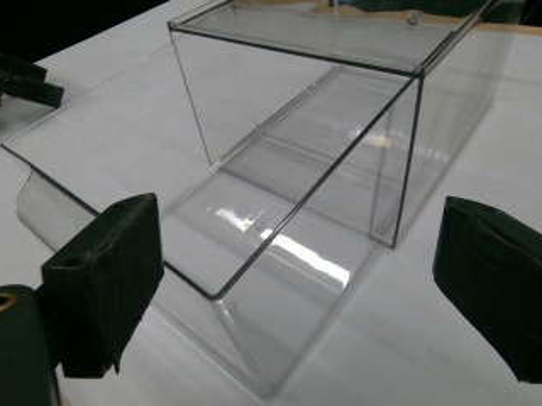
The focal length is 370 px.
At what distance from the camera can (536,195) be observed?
0.24 m

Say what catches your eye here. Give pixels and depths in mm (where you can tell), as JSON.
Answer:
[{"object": "box", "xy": [315, 102]}, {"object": "drawer", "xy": [188, 229], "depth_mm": 260}]

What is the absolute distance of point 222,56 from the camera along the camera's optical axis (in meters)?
0.22

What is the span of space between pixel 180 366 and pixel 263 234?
0.10 metres

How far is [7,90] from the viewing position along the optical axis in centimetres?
35.8

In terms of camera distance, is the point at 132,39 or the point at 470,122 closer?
the point at 470,122

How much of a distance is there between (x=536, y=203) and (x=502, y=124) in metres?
0.09

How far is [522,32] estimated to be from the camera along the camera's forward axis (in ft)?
1.30

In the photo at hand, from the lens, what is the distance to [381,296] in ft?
0.67

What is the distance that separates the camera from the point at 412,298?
0.657 ft

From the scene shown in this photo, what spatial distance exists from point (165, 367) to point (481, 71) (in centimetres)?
25.3

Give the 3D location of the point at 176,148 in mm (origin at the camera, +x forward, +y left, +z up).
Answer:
(324, 83, 49)

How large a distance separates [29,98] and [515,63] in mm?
487

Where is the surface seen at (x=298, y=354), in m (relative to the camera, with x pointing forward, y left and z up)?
(0.186, -0.014, -0.077)

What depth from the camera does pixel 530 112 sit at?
29.7 cm

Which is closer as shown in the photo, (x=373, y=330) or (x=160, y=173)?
(x=373, y=330)

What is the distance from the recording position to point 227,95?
0.24 m
